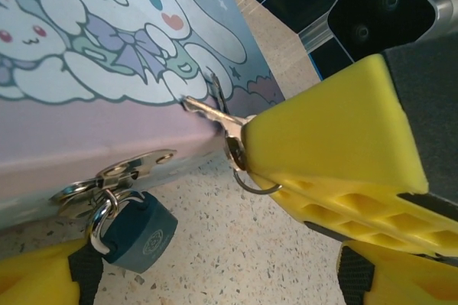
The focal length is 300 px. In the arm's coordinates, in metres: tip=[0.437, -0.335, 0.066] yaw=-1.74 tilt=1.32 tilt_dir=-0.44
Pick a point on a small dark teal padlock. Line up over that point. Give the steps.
Small dark teal padlock: pixel (135, 231)
Spot straight below the gripper: (217, 255)
Offset right in the picture ≈ -0.021 m
Offset up in the picture ≈ 0.006 m
Picture right, in the arm's axes = (cos(yaw), sin(yaw)) = (cos(-1.74), sin(-1.74)) = (-0.168, -0.986)
Picture up, in the arm's axes = (-sin(yaw), cos(yaw)) = (0.986, -0.168)
Move = offset right * picture right + offset up * picture up = -0.021 * (-0.168, -0.986) + 0.006 * (0.986, -0.168) = (0.009, 0.020) m
Goal = tip + move = (0.437, -0.335) + (0.009, 0.020) = (0.446, -0.315) m
Length of the move = sqrt(0.009^2 + 0.020^2) = 0.022 m
Lined up already (within 0.02 m)? 0.022 >= 0.02, so no
